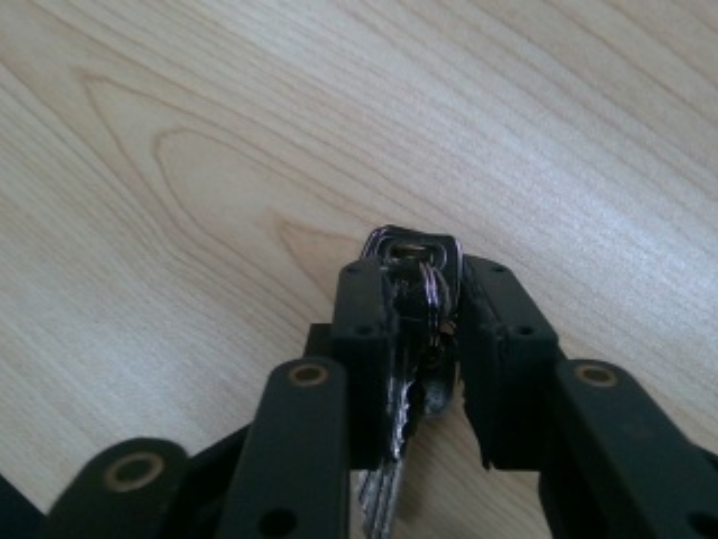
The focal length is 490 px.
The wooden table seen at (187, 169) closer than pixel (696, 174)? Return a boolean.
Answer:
false
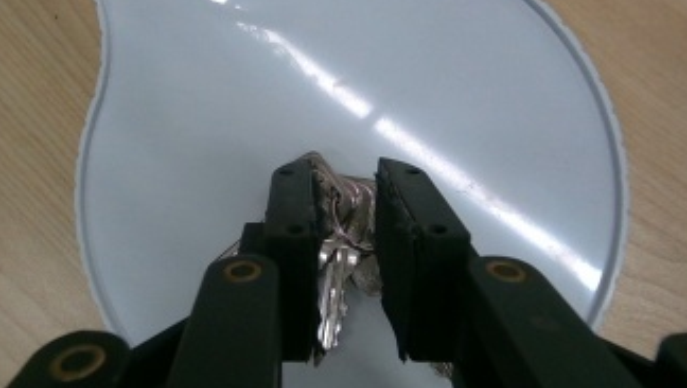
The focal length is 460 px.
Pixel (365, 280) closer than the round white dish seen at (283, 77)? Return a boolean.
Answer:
true
